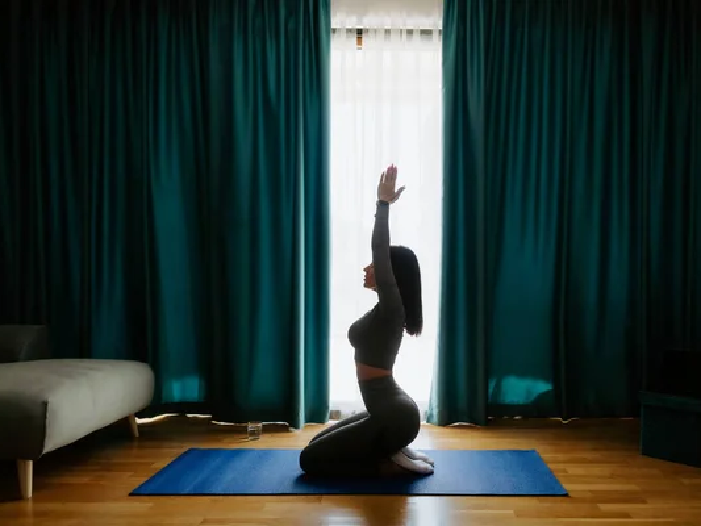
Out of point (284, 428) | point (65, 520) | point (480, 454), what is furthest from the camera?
point (284, 428)

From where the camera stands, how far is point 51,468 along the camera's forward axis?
9.53 ft

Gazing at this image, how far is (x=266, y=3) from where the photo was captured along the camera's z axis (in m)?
3.83

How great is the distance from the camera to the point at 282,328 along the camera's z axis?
12.5ft

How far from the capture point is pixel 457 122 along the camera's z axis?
379 centimetres

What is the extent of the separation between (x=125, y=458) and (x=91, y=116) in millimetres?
2150

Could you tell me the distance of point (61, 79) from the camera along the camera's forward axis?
387cm

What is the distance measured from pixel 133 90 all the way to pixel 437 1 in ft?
6.70

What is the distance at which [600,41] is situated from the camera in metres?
3.83

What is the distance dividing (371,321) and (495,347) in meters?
1.47

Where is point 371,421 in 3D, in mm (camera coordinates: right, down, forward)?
(91, 686, 2615)

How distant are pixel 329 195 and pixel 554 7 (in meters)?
1.87

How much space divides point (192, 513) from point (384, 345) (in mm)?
1018

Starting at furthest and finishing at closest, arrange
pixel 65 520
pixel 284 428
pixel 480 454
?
pixel 284 428 > pixel 480 454 > pixel 65 520

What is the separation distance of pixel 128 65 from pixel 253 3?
2.92 ft

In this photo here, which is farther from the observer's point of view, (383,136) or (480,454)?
(383,136)

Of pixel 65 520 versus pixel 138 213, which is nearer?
pixel 65 520

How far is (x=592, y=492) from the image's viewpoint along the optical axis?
8.27ft

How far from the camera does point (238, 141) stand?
3797 millimetres

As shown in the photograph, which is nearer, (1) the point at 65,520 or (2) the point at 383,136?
(1) the point at 65,520

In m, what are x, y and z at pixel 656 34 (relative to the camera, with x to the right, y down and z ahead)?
(1.94, -1.44, 3.81)

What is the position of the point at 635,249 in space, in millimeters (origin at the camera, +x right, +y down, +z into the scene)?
(1816, -88, 3828)

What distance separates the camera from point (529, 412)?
12.4 ft
